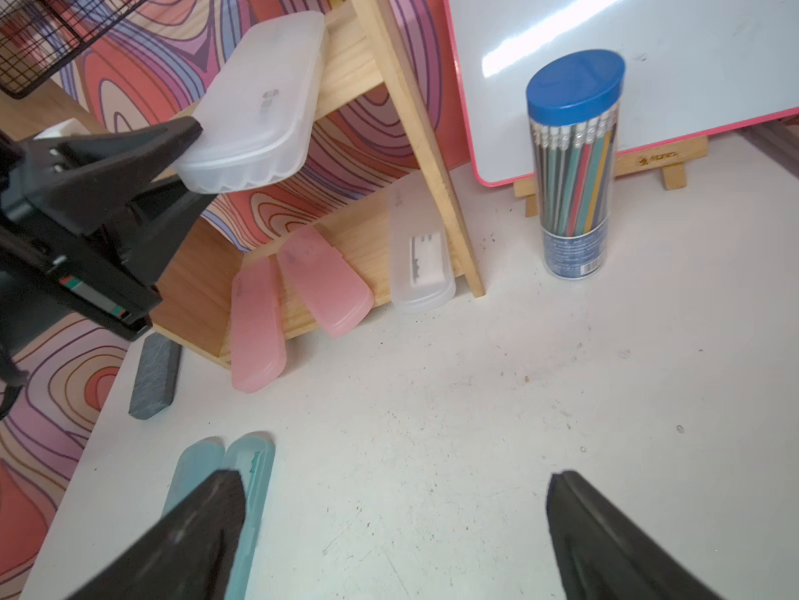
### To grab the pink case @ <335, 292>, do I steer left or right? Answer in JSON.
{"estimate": "left"}

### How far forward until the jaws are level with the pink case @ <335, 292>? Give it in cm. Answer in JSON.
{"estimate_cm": 33.3}

